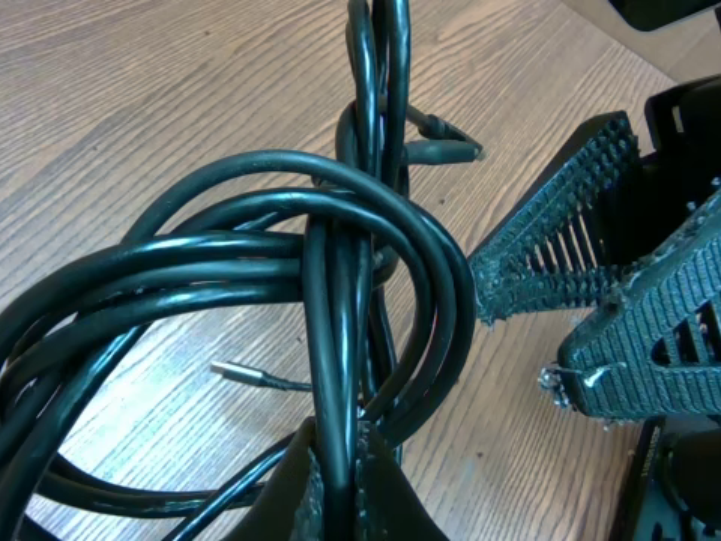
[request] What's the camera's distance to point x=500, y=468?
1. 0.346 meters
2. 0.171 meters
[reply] 1. 0.346 meters
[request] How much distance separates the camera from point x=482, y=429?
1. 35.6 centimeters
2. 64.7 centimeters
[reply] 1. 35.6 centimeters
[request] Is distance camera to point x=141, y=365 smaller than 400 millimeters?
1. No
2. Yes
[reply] 2. Yes
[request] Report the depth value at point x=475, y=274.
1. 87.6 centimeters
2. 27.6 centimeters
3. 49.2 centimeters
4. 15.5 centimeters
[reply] 4. 15.5 centimeters
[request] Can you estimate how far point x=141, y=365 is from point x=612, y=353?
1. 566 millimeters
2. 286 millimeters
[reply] 2. 286 millimeters
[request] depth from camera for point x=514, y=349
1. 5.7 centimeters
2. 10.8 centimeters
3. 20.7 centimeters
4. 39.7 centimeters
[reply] 4. 39.7 centimeters
